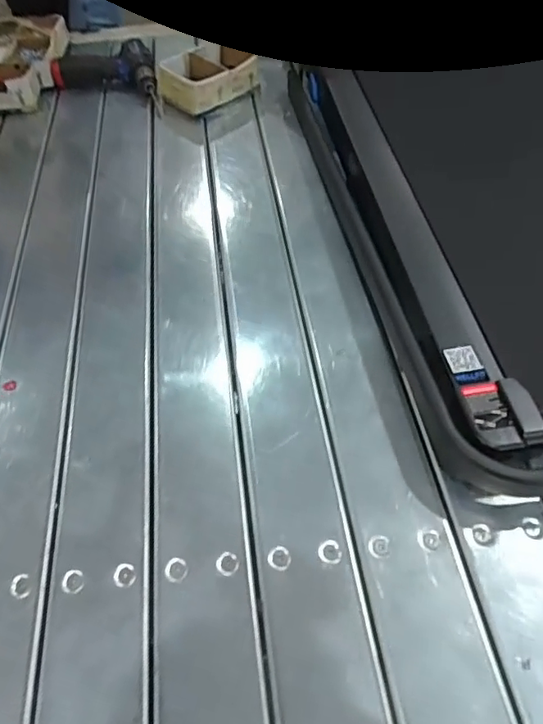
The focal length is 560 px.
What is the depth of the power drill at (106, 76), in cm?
114.5
